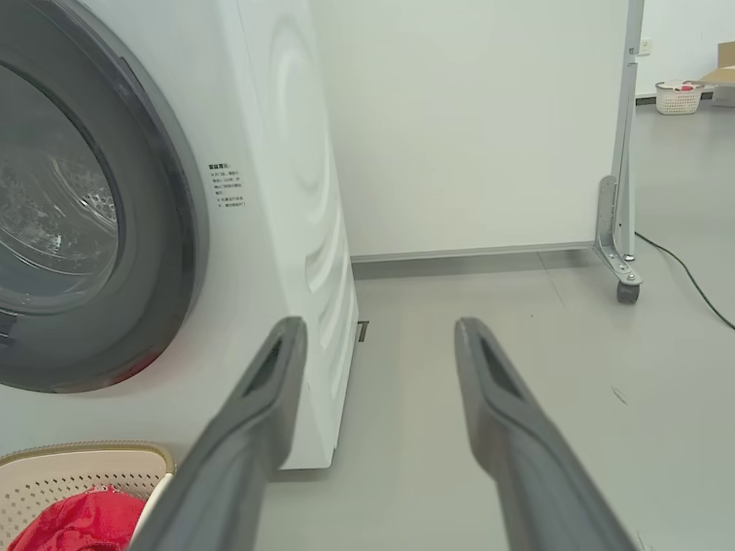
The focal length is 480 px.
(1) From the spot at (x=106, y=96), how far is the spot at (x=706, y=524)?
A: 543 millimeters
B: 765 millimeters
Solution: B: 765 millimeters
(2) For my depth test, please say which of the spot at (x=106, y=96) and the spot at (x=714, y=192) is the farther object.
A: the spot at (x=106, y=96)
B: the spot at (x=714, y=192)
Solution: B: the spot at (x=714, y=192)
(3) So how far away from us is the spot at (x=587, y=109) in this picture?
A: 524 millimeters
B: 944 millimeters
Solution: B: 944 millimeters
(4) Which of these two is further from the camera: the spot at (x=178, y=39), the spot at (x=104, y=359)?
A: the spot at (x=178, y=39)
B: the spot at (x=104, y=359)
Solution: B: the spot at (x=104, y=359)
